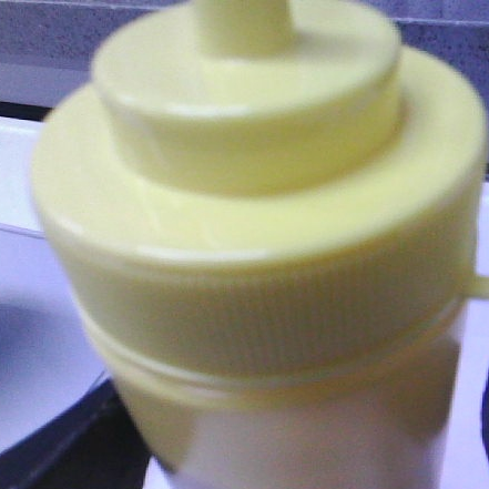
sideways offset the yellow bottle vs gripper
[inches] left: 0.4 inches
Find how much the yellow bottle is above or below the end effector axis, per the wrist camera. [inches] up: 2.3 inches
